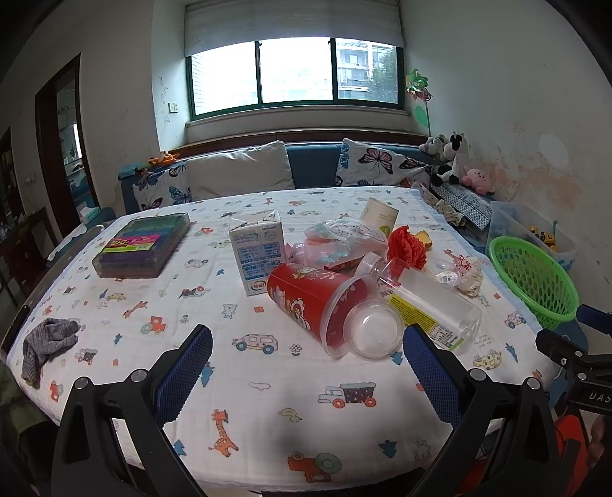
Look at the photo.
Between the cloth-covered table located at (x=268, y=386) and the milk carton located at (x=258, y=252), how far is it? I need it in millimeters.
Approx. 158 millimeters.

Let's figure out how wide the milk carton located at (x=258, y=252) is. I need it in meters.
Approx. 0.064 meters.

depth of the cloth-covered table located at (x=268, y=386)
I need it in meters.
Approx. 0.212 meters.

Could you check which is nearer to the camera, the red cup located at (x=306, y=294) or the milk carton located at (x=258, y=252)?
The red cup.

